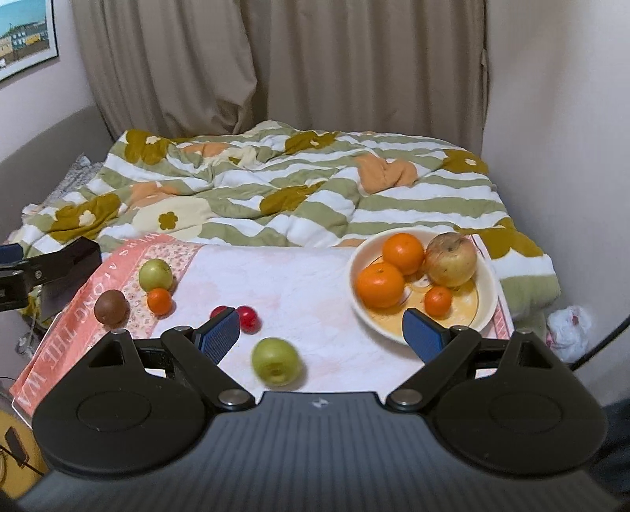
Along the viewing direction, how far away is the surface at (117, 107) in inches? Reply in plain English.
Answer: 50.7 in from the camera.
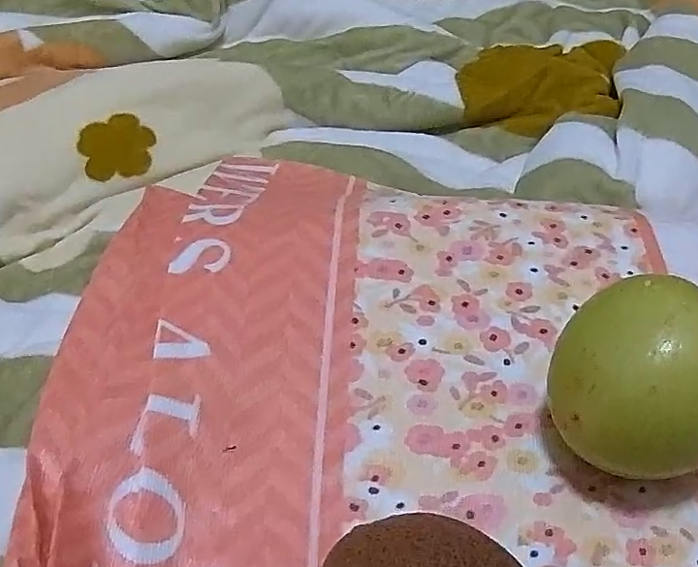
Along the viewing direction, how far away is the surface at (174, 368) in inches? Reply in plain English.
Answer: 7.8 in from the camera.
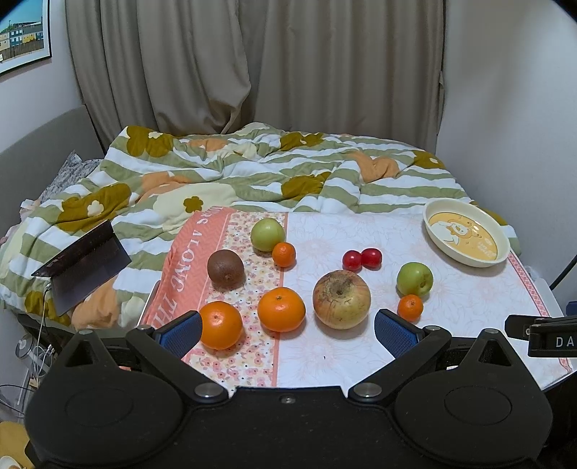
Along the viewing direction, how far away is the surface at (149, 357) in inches? Reply in plain English.
Answer: 2.9 in from the camera.
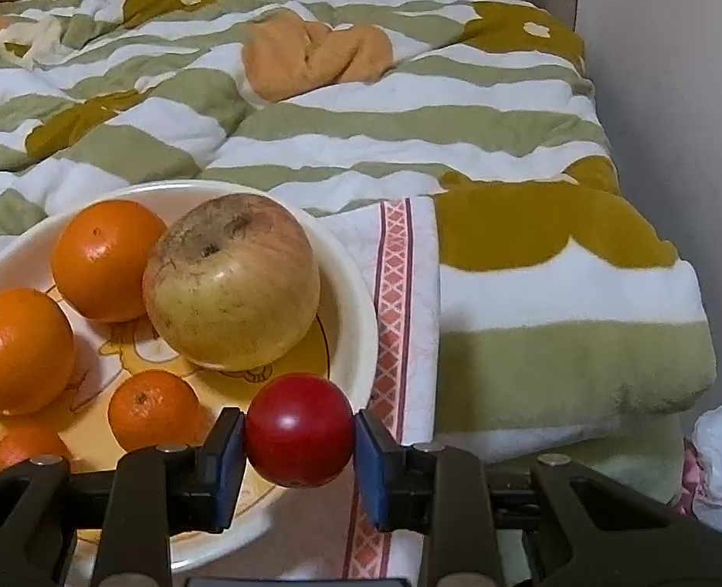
Along the viewing direction, how far away is the surface at (191, 166) in inches? Reply in plain English.
Answer: 25.1 in from the camera.
